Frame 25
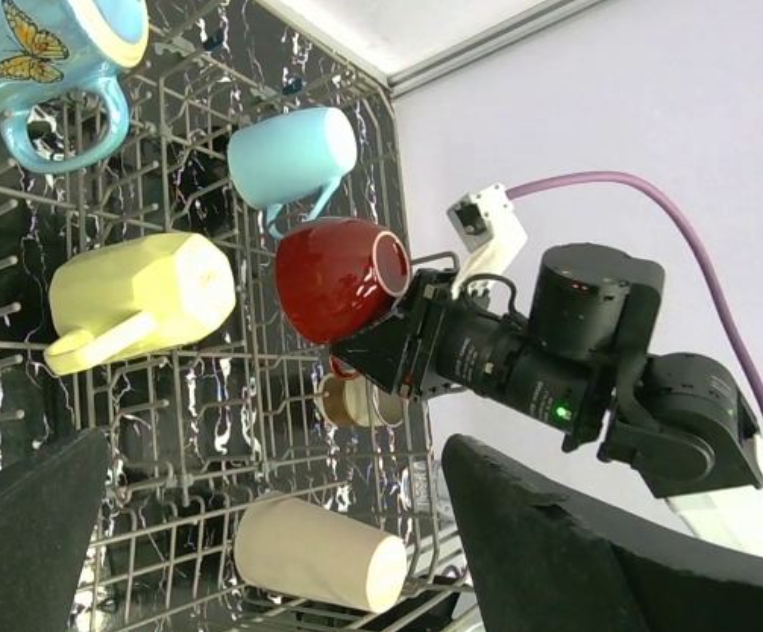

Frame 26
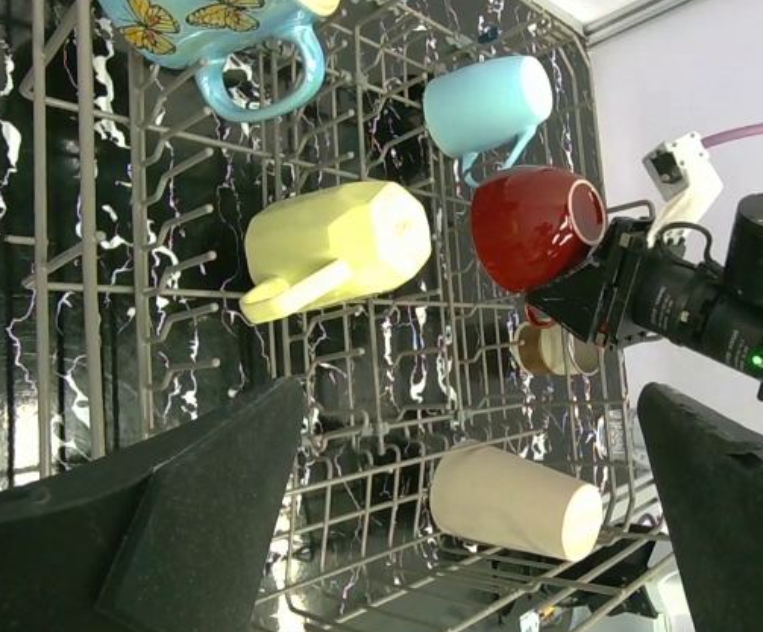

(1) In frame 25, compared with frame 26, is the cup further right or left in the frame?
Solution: left
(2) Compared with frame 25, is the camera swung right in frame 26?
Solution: no
